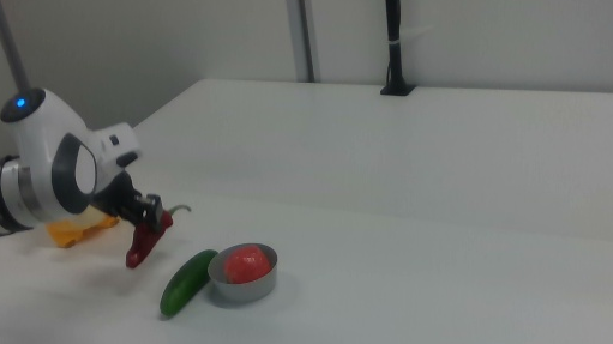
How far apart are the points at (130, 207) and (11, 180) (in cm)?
25.2
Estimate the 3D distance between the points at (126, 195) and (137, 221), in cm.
12.8
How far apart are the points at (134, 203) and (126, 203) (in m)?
0.017
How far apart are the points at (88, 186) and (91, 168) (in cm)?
3.0
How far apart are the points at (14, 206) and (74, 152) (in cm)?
10.7
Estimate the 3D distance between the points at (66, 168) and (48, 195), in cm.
4.4
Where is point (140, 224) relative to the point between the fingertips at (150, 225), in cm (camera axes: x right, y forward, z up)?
-1.8, 0.4, 0.2
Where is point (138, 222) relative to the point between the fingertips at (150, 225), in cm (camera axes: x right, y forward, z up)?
-2.1, -0.3, 0.6
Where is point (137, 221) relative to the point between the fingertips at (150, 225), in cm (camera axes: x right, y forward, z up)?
-2.2, -0.7, 0.8
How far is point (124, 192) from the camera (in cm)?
115.3
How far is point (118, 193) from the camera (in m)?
1.144
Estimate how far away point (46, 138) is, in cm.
97.4
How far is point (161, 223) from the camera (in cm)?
126.7
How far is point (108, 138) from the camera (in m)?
1.109
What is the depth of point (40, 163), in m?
0.963
